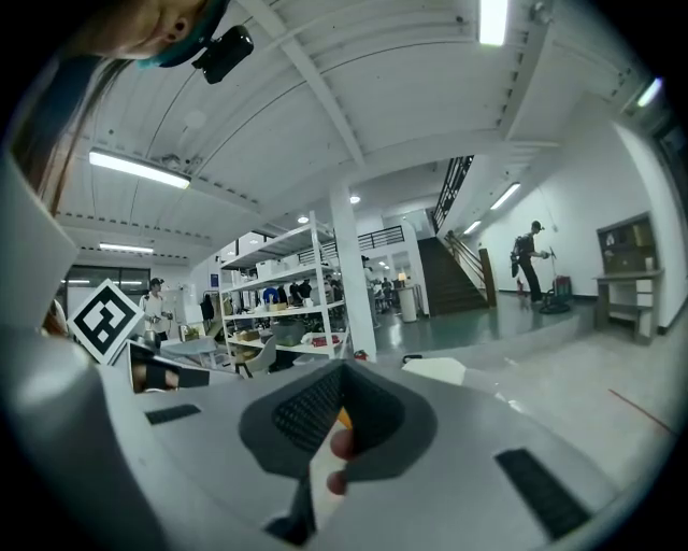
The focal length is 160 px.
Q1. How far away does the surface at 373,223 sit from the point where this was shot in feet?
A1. 24.5 feet

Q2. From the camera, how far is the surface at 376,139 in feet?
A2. 5.2 feet

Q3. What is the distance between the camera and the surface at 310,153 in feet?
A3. 5.6 feet

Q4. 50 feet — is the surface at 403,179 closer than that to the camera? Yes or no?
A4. yes

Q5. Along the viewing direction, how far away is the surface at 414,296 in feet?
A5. 11.1 feet

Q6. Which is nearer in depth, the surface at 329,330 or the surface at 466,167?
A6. the surface at 329,330

